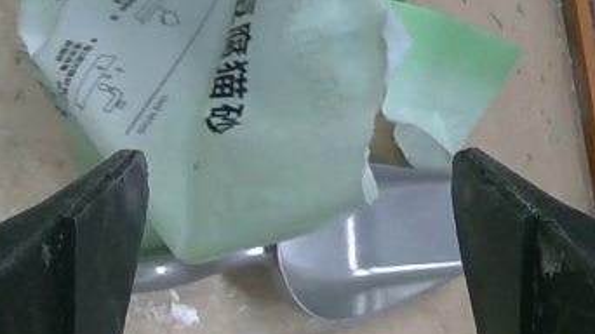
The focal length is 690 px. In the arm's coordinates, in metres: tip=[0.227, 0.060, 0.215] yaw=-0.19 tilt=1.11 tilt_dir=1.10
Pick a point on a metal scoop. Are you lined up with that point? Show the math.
Metal scoop: at (390, 253)
Spot straight below the gripper: (220, 167)
Error right in the image ≈ 0.172 m
Error up in the image ≈ -0.043 m
Image right, in the arm's axes = (cos(yaw), sin(yaw)) = (cos(-0.19), sin(-0.19)) = (0.982, -0.189)
Image up, in the arm's axes = (-sin(yaw), cos(yaw)) = (0.189, 0.982)
Move = error right × image right + error up × image up = 0.172 × (0.982, -0.189) + (-0.043) × (0.189, 0.982) = (0.161, -0.075) m
Target = tip + move = (0.227, 0.060) + (0.161, -0.075) = (0.388, -0.015) m
Distance to move = √(0.161² + (-0.075)²) = 0.178 m
Lined up (within 0.02 m)? 0.178 ≥ 0.02, so no
